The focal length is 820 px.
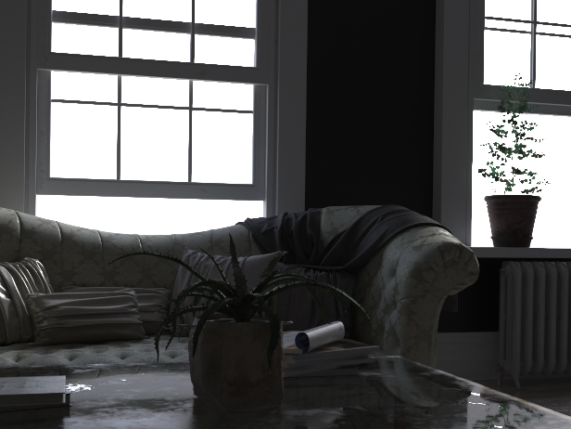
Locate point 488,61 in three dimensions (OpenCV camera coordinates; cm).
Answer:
(137, -103, 555)

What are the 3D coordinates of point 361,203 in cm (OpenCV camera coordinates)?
(50, -7, 539)

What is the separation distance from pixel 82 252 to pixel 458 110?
8.62 ft

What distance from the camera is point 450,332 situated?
18.1 ft

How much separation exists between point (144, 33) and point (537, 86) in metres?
2.67

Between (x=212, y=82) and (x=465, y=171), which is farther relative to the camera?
(x=465, y=171)

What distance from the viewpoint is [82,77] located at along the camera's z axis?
194 inches

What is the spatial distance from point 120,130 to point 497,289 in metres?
2.74

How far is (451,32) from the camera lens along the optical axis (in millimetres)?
5432

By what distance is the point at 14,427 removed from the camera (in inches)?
63.4

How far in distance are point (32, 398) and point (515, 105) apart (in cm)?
461

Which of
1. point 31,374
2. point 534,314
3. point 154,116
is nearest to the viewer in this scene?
point 31,374

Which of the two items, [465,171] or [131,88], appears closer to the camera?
[131,88]

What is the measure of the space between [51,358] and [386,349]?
149 cm

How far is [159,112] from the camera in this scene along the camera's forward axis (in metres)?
5.04

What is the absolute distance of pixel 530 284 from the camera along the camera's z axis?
207 inches

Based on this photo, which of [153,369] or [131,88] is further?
[131,88]

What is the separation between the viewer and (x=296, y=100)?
5.15m

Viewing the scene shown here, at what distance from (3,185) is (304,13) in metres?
2.08

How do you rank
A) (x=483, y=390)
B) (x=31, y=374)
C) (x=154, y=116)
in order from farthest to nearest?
(x=154, y=116) → (x=31, y=374) → (x=483, y=390)

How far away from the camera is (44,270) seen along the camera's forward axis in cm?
409

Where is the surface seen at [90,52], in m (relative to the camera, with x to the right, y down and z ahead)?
(-1.14, -0.95, 4.89)

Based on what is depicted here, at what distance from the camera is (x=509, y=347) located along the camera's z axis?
5330mm
